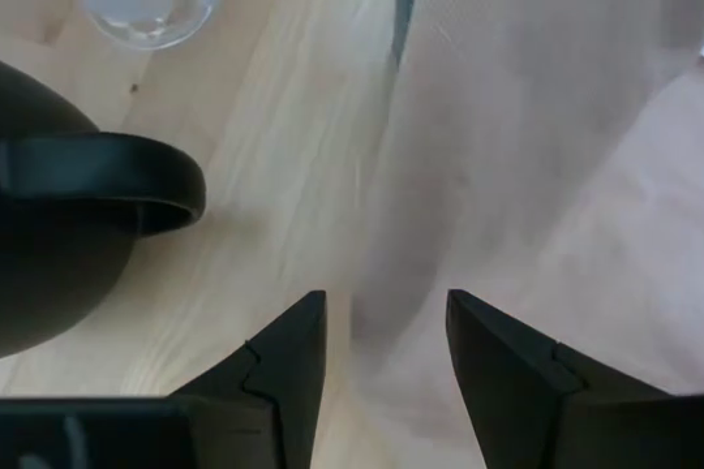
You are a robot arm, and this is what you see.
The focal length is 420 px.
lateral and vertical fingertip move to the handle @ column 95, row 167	left 8 cm and up 4 cm
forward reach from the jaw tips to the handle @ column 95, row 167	1 cm
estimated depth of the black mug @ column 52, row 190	11 cm
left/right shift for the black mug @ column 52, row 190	left 8 cm
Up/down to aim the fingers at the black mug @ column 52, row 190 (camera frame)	up
